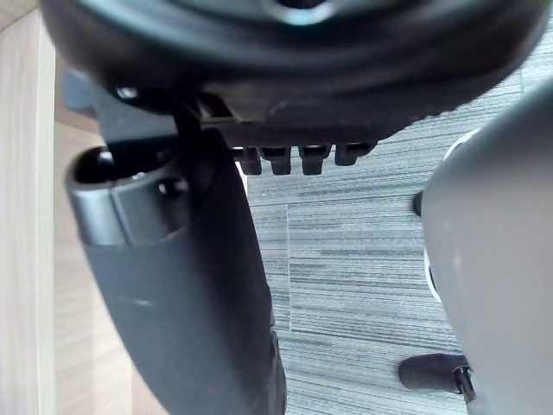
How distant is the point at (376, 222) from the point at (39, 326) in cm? 57.6 cm
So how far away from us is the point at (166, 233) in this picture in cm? 4.9 cm
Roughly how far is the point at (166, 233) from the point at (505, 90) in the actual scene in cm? 69.8 cm
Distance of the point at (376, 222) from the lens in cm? 58.7 cm
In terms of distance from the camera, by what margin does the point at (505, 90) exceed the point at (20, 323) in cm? 23.7 cm
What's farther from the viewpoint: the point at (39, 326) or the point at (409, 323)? The point at (409, 323)
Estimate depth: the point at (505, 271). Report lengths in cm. 9.4 cm
